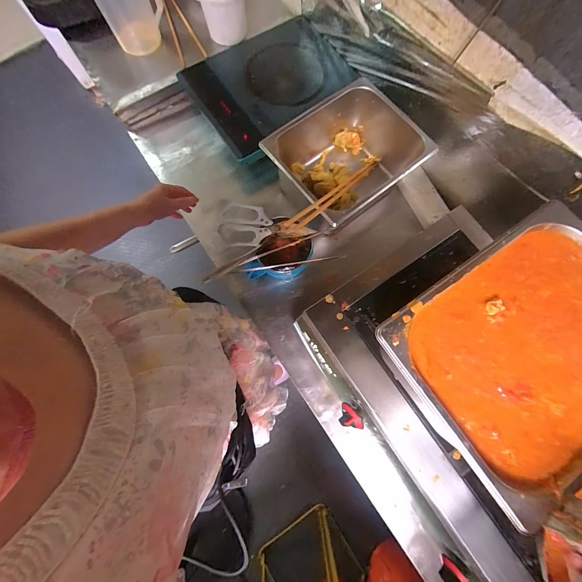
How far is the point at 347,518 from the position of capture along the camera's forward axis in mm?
1123

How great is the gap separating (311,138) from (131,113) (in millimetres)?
503

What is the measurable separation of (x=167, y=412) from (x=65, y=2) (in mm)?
1091

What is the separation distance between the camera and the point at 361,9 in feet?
2.011

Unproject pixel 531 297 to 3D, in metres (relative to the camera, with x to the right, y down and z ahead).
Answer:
(0.313, 0.008, 0.346)

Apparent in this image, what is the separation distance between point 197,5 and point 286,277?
0.819 metres

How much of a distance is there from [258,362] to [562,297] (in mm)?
518

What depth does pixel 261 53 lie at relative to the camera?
74.0cm

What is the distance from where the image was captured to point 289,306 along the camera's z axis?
0.674m

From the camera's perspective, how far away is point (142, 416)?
191mm

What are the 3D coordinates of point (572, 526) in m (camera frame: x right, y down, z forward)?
(0.285, 0.239, 0.270)

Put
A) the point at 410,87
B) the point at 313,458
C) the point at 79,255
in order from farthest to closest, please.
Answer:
the point at 313,458, the point at 410,87, the point at 79,255

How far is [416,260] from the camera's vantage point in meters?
0.526

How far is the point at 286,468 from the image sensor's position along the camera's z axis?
3.966 feet

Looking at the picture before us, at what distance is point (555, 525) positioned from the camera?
0.276 meters

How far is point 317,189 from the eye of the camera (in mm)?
706

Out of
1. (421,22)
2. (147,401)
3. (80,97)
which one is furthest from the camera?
(80,97)

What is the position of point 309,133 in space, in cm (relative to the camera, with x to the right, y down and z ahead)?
(5.1, -42.7, 72.2)

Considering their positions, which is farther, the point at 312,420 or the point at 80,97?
the point at 80,97

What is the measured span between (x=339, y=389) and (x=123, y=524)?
1.483 feet

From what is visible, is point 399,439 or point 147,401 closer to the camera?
point 147,401

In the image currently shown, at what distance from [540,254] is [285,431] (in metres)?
1.194

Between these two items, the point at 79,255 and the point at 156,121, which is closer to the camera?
the point at 79,255
